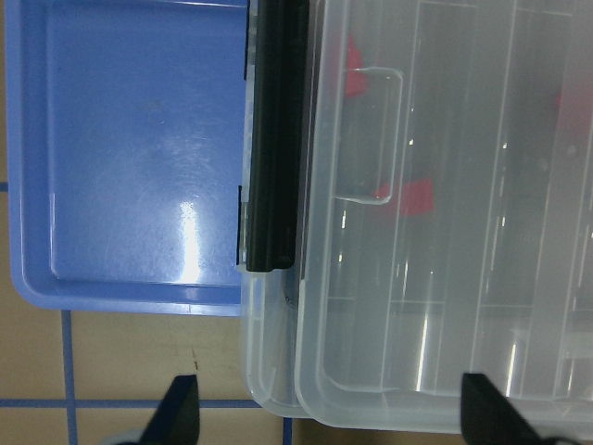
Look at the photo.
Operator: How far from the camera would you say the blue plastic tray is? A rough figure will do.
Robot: ~0.43 m.
